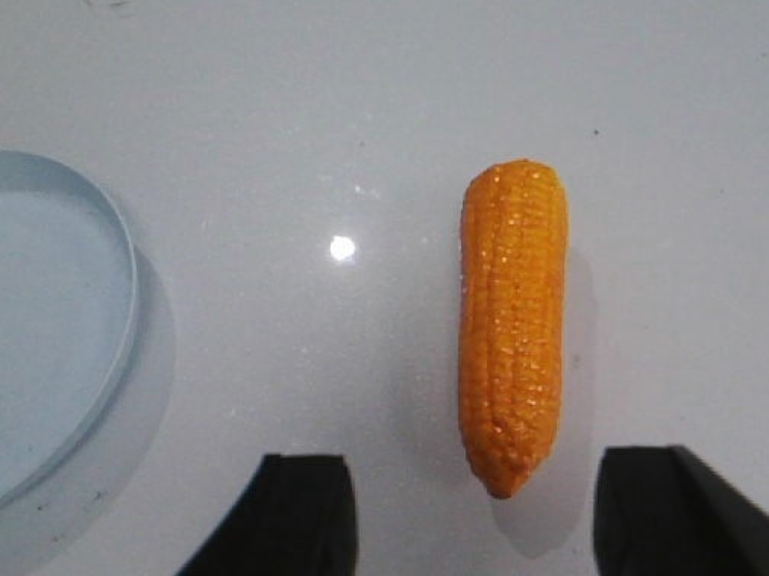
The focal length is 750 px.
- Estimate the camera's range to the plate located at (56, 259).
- Estimated at 0.350 metres.
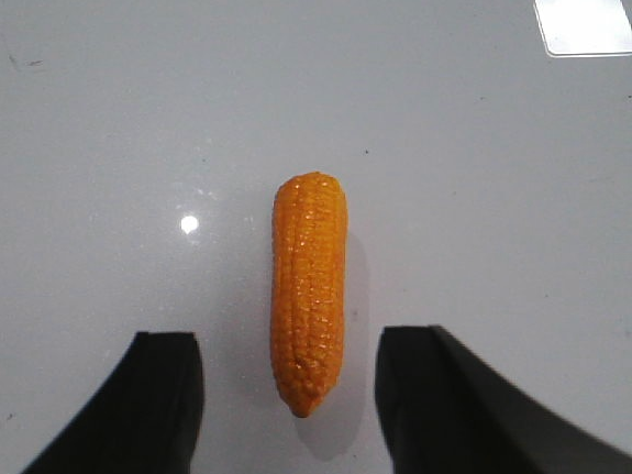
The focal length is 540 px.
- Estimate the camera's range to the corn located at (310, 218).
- Estimated at 0.285 metres.
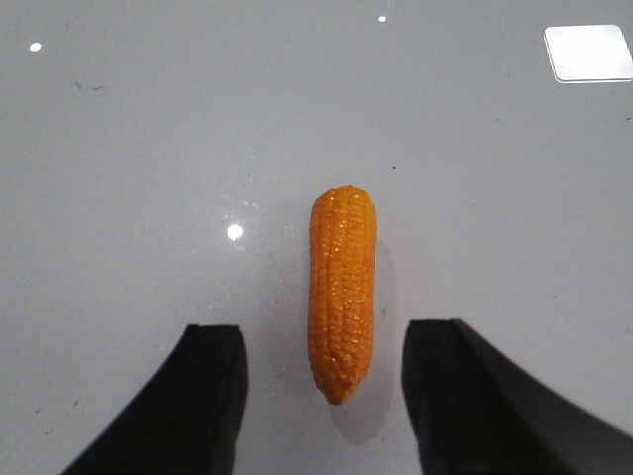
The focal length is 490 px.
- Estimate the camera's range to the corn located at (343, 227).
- Estimated at 0.288 metres.
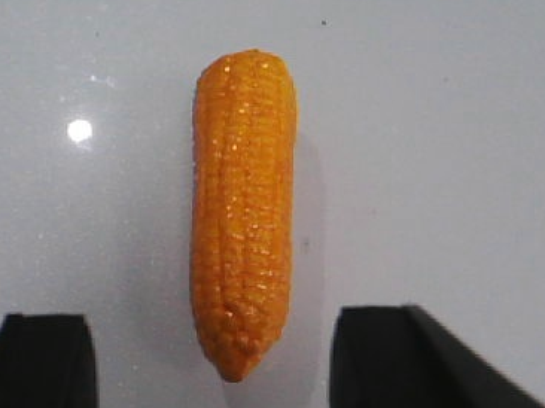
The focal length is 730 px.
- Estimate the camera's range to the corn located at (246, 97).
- Estimated at 0.282 metres.
